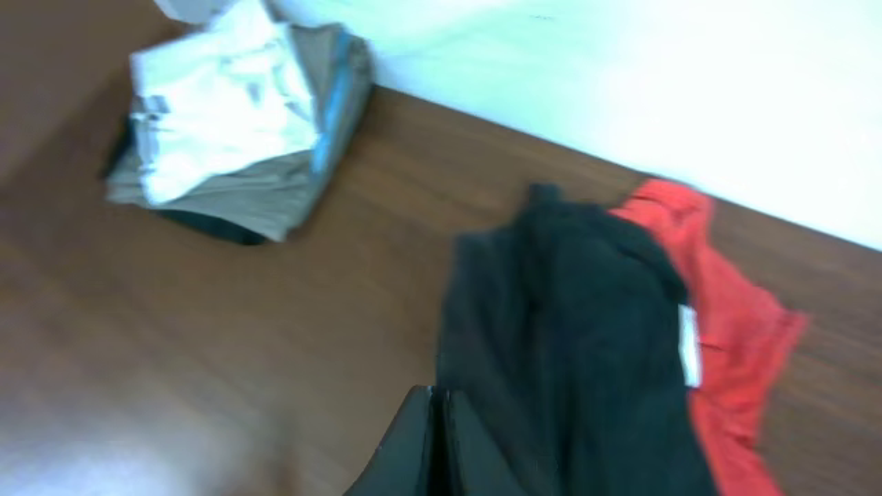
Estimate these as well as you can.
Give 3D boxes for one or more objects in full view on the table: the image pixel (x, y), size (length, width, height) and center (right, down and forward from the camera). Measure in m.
- folded clothes stack: [257, 203], [0.319, 0.265, 0.076], [-0.270, -0.151, 0.546] m

